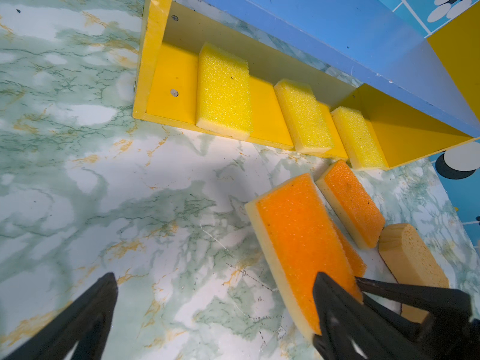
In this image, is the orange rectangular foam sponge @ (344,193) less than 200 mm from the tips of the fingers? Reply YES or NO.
NO
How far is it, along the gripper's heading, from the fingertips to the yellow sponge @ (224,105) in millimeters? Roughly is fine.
Around 189 mm
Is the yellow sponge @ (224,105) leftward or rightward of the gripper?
Right
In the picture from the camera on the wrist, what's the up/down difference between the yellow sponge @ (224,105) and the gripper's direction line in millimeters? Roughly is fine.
Up: 42 mm
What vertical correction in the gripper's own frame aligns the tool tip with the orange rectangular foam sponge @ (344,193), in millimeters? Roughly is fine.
Down: 83 mm
